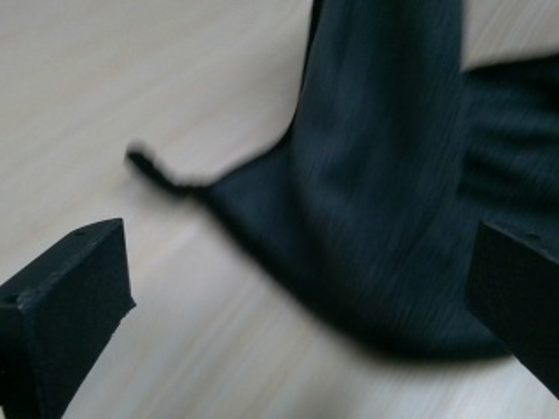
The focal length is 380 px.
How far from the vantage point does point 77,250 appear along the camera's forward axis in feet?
0.24

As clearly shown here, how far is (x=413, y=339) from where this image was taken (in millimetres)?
155

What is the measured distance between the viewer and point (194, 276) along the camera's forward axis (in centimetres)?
17.3

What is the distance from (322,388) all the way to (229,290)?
0.183 ft

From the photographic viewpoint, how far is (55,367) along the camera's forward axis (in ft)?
0.21

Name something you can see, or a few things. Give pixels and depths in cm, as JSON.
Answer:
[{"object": "cloth", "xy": [381, 201], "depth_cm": 17.4}]

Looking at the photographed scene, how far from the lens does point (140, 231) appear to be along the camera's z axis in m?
0.18

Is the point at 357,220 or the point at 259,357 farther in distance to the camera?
the point at 357,220

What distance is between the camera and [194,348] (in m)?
0.15

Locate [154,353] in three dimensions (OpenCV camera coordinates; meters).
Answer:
(-0.051, 0.058, 0.151)

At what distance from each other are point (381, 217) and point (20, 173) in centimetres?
19.4

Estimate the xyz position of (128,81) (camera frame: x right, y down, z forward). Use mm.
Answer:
(-106, -90, 259)

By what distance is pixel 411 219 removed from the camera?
170 mm

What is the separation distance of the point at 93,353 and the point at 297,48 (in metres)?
0.28

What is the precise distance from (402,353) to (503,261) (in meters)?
0.09

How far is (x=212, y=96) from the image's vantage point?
0.25m

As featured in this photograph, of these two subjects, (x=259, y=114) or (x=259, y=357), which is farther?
(x=259, y=114)

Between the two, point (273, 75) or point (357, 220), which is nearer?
point (357, 220)
